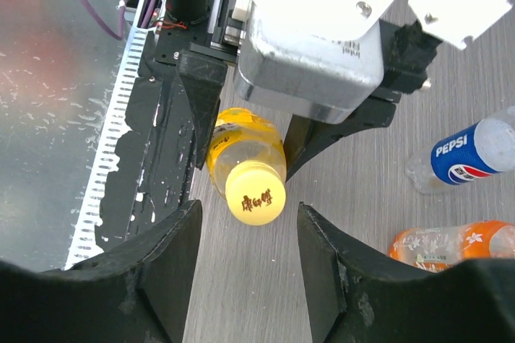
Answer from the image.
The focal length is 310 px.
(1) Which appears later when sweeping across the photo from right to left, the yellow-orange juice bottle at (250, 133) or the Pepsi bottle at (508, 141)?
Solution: the yellow-orange juice bottle
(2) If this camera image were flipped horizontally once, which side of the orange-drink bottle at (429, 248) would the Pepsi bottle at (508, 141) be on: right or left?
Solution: left
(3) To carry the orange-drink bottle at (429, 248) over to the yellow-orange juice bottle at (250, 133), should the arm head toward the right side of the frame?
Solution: no
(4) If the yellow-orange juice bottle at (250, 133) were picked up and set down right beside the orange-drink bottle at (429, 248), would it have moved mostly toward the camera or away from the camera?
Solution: away from the camera
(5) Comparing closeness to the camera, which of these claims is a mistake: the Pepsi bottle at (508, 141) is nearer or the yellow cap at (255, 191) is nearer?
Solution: the Pepsi bottle is nearer
